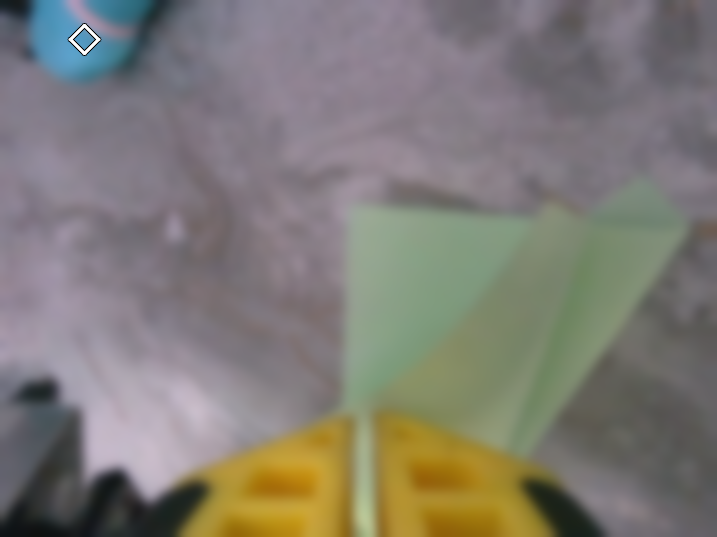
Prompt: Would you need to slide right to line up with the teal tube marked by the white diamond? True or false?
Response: False.

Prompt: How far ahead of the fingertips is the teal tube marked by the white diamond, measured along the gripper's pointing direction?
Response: 0.179 metres.

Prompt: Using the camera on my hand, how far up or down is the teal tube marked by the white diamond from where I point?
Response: Up: 0.084 metres.

